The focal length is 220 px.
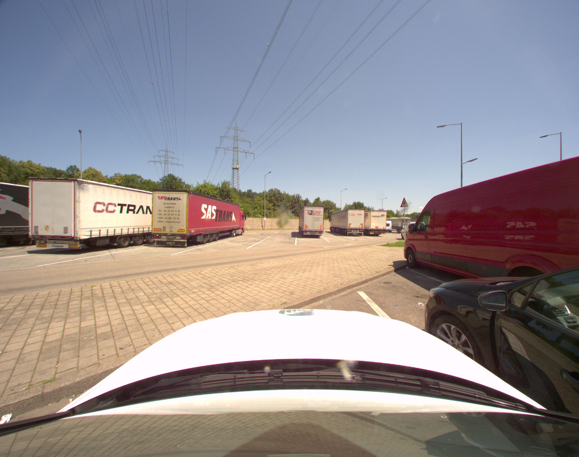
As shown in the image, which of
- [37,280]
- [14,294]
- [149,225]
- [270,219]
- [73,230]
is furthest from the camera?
[270,219]

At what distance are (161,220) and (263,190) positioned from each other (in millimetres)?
42612

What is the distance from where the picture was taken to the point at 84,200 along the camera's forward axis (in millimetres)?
11810

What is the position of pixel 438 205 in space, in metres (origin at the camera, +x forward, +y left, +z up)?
(6.41, -4.29, 0.64)

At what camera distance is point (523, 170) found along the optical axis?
3876mm

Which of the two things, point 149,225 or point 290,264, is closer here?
point 290,264

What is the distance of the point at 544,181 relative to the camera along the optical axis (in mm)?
3479

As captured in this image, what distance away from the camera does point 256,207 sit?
52673 mm

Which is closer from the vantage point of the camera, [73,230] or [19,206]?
[73,230]

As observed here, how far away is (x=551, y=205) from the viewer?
11.0 feet

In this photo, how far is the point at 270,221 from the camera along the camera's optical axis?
165 ft

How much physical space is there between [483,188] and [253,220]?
4447cm

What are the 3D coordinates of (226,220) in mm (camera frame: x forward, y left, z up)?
(23288, 7169, 679)

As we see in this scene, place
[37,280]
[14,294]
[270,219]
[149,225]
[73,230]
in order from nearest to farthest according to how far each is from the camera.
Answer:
[14,294]
[37,280]
[73,230]
[149,225]
[270,219]

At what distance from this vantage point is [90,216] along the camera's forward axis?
1214cm

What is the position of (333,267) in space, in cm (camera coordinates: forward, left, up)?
(763, -142, -139)

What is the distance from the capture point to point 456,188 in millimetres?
5649

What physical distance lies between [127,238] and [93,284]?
11.8 meters

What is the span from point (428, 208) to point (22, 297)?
399 inches

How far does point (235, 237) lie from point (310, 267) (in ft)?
66.8

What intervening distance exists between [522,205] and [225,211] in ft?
72.8

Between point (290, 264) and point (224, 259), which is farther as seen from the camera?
point (224, 259)

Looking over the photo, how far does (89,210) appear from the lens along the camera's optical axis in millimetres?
12140
